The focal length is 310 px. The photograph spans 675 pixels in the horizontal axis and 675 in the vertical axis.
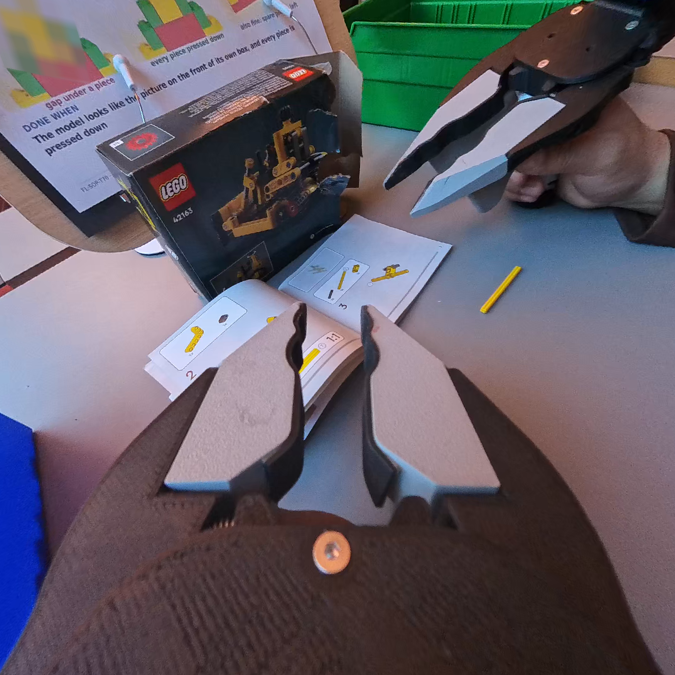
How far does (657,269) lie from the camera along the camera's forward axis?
0.772ft

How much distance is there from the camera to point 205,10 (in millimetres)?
235

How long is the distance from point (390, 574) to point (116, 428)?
8.95 inches

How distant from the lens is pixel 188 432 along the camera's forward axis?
74mm

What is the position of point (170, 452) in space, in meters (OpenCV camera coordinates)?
(-0.037, 0.026, 0.069)

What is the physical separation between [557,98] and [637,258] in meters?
0.142

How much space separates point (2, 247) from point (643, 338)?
603 millimetres

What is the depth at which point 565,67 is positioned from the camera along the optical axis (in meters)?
0.187

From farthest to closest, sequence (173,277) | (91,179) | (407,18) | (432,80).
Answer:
(407,18) → (432,80) → (173,277) → (91,179)

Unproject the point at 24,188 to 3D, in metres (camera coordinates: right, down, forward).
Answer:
(-0.193, -0.092, 0.189)

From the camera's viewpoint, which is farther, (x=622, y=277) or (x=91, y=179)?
(x=622, y=277)

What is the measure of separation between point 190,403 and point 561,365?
219 mm

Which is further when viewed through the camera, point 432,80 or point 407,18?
point 407,18

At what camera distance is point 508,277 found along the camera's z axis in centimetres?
24.2

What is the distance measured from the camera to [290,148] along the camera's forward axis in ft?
0.703

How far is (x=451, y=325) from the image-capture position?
0.747ft

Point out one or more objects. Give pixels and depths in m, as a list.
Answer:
- open instruction booklet (405,245): 0.277 m
- green bin (446,45): 0.309 m
- torn black set box (237,181): 0.199 m
- thin yellow axle (500,289): 0.236 m
- poster board (165,65): 0.224 m

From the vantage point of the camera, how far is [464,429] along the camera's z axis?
76 mm
